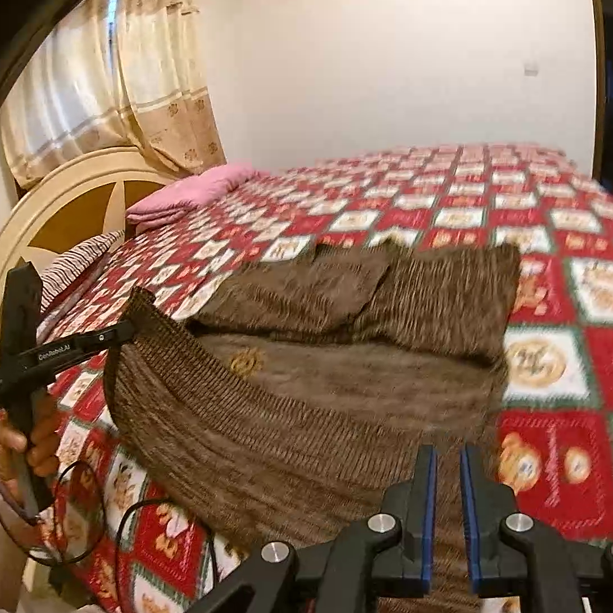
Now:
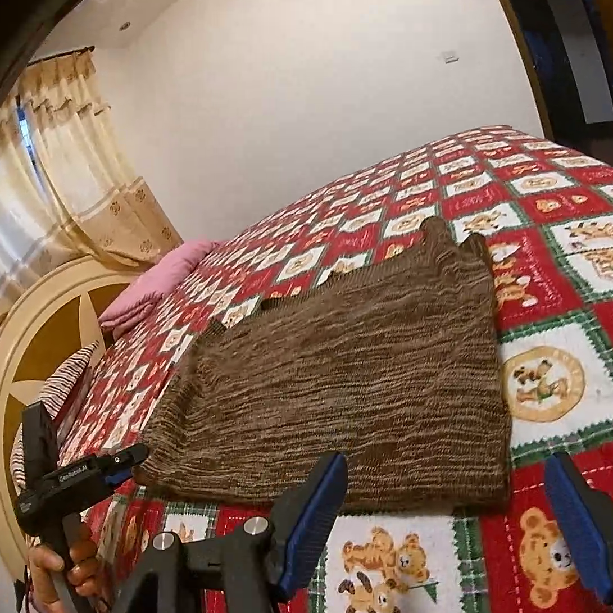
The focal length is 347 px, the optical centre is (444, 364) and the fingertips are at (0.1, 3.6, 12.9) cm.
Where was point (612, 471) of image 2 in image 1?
[567, 428]
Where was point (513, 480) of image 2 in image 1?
[502, 416]
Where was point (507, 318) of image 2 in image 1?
[520, 317]
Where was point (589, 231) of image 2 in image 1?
[599, 273]
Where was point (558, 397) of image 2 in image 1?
[544, 374]
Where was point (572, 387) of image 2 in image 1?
[555, 371]
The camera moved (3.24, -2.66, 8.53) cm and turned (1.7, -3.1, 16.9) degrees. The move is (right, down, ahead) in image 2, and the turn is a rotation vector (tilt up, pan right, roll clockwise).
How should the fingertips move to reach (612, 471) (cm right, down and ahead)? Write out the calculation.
Same point in image 1: (567, 428)
Lens distortion: too large to triangulate
Depth by eye ≈ 14.1 cm
Right of the camera ≈ 7.7 cm
Down from the camera ≈ 4.9 cm
From the fingertips = (right, down, depth) − fingertips = (7.7, 4.9, 14.1) − (0.1, 3.6, 12.9) = (7.6, 1.3, 1.2) cm
Is that point where the fingertips would close? no
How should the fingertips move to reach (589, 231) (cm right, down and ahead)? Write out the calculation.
Same point in image 1: (599, 273)
Lens distortion: too large to triangulate
Depth by eye ≈ 29.2 cm
Right of the camera ≈ 13.7 cm
Down from the camera ≈ -12.7 cm
From the fingertips = (right, down, depth) − fingertips = (13.7, -12.7, 29.2) − (0.1, 3.6, 12.9) = (13.6, -16.3, 16.3) cm
Is that point where the fingertips would close? no
